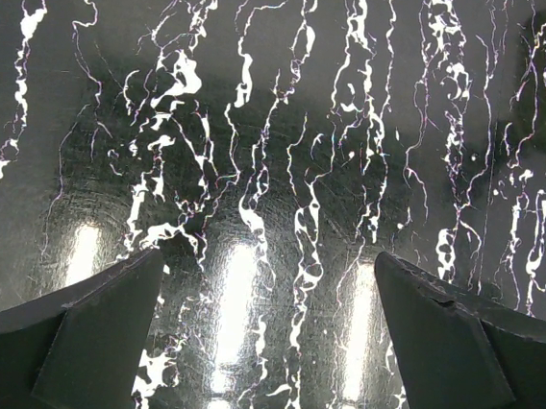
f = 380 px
Is it the spot at pixel 87,375 or the spot at pixel 389,397 that's closer to the camera? Reply in plain English.
Answer:
The nearer to the camera, of the spot at pixel 87,375 and the spot at pixel 389,397, is the spot at pixel 87,375.
What's the z-distance of the spot at pixel 402,80 from the camera in centimeters? Reply in plain English.
Answer:
The distance between the lens and the spot at pixel 402,80 is 40.1 centimetres.
Which lies at the greater depth: the spot at pixel 73,106 or the spot at pixel 427,31? Reply in plain English.
Answer:
Of the spot at pixel 73,106 and the spot at pixel 427,31, the one sitting further away is the spot at pixel 427,31.
How far away from the viewer does the spot at pixel 319,134 sit in centimeters? Reply in plain English.
Answer:
In this image, the depth of the spot at pixel 319,134 is roughly 36.8 centimetres.
